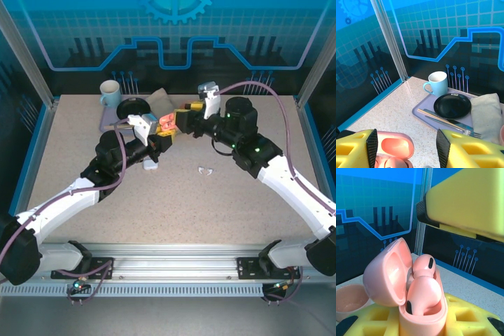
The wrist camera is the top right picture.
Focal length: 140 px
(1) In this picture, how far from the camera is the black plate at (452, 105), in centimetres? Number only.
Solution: 58.0
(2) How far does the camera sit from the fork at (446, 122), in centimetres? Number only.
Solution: 52.9
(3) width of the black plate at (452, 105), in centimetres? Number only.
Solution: 14.8
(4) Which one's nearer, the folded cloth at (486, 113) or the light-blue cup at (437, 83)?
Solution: folded cloth
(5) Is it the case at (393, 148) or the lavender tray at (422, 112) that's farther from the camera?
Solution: lavender tray
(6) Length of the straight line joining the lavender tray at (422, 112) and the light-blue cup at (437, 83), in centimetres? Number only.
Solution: 14.5
